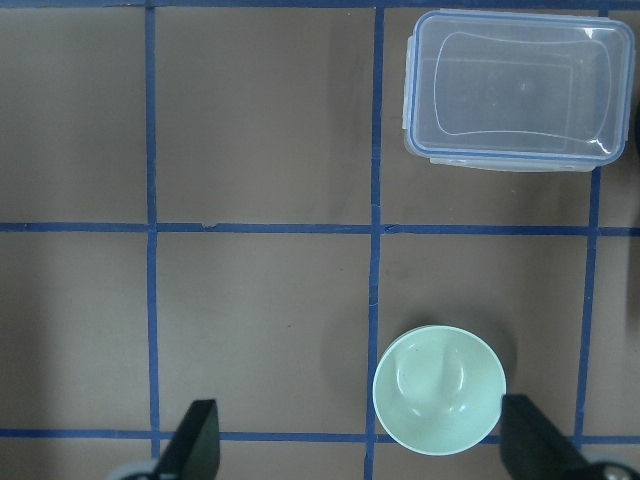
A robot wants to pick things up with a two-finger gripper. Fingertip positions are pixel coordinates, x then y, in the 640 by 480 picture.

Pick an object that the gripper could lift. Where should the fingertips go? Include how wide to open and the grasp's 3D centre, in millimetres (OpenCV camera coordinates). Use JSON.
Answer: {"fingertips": [[442, 391], [501, 414]], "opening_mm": 69, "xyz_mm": [158, 180, 499]}

